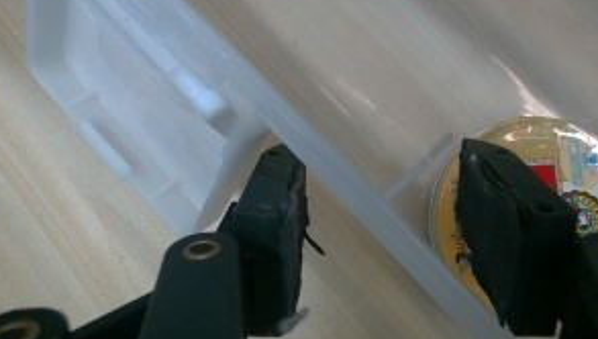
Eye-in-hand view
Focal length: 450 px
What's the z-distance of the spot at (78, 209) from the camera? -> 17.8cm
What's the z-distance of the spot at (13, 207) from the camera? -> 18.0cm
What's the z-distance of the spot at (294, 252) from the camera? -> 8.4cm
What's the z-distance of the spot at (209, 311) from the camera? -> 5.9cm
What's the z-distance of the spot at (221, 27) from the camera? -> 18.1cm
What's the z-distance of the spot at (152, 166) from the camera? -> 12.2cm
